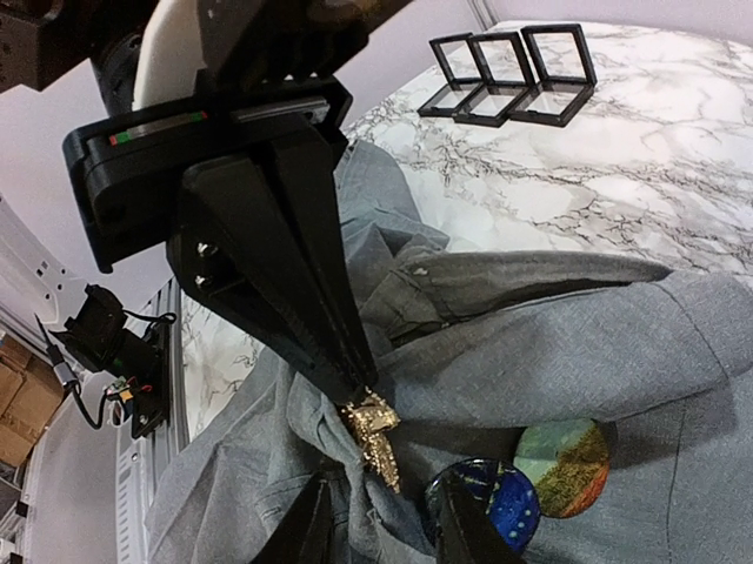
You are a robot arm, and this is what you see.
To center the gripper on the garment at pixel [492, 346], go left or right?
Relative to the end effector, the garment at pixel [492, 346] falls on the right.
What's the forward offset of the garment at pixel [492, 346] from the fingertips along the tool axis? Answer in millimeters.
The approach-axis offset between the TCP and the garment at pixel [492, 346] is 45 millimeters.
